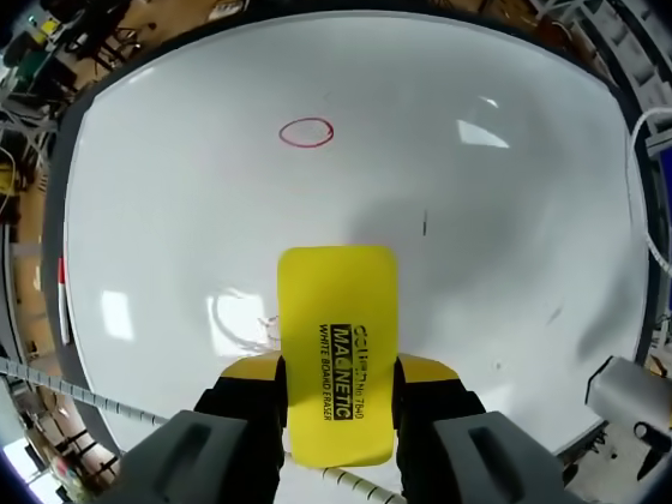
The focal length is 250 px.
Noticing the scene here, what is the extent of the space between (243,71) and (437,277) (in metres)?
0.25

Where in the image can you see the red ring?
(306, 133)

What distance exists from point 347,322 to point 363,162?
0.418 ft

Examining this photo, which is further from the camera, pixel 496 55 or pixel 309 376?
pixel 496 55

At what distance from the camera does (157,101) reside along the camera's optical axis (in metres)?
0.19

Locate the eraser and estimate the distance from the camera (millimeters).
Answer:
(340, 337), 90 millimeters

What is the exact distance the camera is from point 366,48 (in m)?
0.18

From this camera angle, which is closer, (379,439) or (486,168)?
(379,439)

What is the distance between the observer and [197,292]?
18.6 cm

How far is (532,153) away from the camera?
0.555 feet

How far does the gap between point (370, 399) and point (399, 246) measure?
0.374 ft

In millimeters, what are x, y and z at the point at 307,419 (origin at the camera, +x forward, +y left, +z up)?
(87, 12, -69)

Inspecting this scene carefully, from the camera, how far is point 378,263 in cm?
9.5

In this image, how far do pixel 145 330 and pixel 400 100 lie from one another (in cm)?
31.4

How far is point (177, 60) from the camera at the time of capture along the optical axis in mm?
188

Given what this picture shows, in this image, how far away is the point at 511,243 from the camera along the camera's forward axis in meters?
0.17

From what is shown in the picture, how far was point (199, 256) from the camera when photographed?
0.18m

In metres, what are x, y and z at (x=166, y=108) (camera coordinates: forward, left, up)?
(0.188, 0.178, 0.148)
